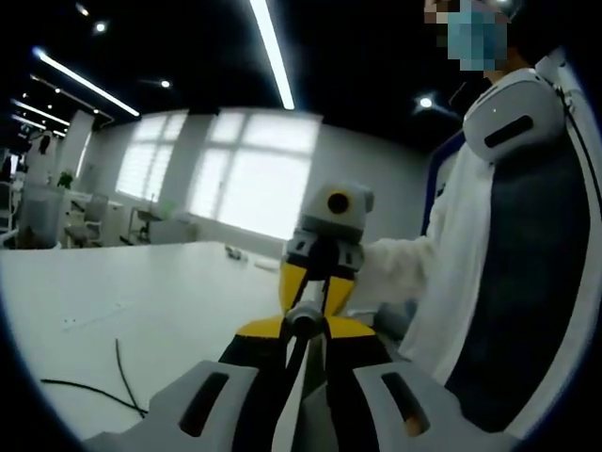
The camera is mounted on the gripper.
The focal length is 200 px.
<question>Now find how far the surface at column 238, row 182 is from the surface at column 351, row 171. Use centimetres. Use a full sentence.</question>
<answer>A string stretched from the surface at column 351, row 171 to the surface at column 238, row 182 would measure 146.6 cm.</answer>
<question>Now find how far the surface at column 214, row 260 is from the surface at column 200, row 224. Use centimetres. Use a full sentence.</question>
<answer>A string stretched from the surface at column 200, row 224 to the surface at column 214, row 260 would measure 147.3 cm.</answer>
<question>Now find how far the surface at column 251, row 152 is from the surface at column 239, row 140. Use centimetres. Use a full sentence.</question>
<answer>A string stretched from the surface at column 239, row 140 to the surface at column 251, row 152 would measure 27.8 cm.</answer>
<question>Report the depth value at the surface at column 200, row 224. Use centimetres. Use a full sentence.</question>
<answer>From where the picture was taken, the surface at column 200, row 224 is about 252.1 cm away.</answer>
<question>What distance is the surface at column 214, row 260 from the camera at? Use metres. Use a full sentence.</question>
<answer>The surface at column 214, row 260 is at a depth of 1.313 m.</answer>
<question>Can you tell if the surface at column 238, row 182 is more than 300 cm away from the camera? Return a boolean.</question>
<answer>False</answer>
